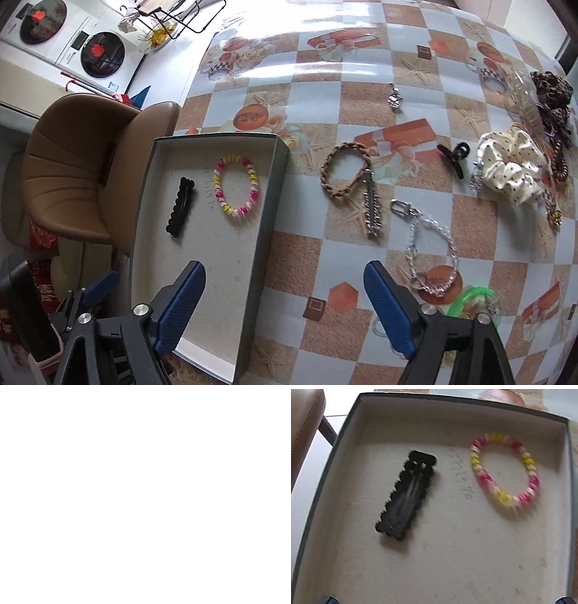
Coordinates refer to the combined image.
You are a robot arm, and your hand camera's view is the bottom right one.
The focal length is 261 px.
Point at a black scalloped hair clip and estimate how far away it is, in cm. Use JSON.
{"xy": [408, 493], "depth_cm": 22.3}
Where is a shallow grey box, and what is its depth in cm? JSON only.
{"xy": [569, 510], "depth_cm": 19.5}
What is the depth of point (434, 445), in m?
0.24
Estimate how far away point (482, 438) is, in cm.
23.5
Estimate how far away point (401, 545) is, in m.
0.22
